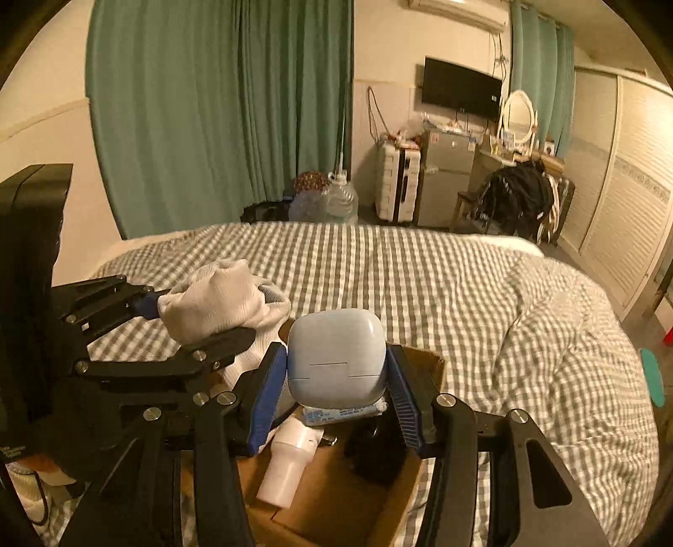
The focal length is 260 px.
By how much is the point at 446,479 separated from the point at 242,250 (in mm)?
506

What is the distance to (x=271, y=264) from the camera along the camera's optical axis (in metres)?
0.47

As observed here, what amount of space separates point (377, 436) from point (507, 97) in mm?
2657

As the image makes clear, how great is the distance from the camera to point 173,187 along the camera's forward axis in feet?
3.48

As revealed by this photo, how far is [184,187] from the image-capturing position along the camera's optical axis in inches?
45.11

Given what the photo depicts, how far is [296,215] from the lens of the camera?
185.2 cm

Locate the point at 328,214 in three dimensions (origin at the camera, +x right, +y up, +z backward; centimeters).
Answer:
(-5.1, 45.2, -168.2)

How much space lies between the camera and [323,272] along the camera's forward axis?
467 millimetres

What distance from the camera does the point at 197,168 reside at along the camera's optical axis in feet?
4.06

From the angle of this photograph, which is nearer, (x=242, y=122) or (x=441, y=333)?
(x=441, y=333)

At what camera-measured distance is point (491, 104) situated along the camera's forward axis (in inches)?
61.27

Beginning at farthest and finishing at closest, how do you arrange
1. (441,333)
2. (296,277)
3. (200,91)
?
(200,91)
(296,277)
(441,333)

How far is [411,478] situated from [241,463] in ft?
0.58

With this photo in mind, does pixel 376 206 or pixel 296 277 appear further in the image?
pixel 376 206

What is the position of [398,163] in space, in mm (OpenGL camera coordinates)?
(439, 844, -1662)

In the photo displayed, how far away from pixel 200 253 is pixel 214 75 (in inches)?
63.08

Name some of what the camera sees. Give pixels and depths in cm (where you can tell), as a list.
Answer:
- water jug (341, 202)
- small fridge (446, 177): 172.9 cm
- box (387, 505)
- pale blue rounded case (337, 358): 10.7 cm
- grey-and-white checked cover (463, 295): 42.3 cm
- white suitcase (396, 185): 177.4 cm

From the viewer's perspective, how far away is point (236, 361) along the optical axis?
14.5cm
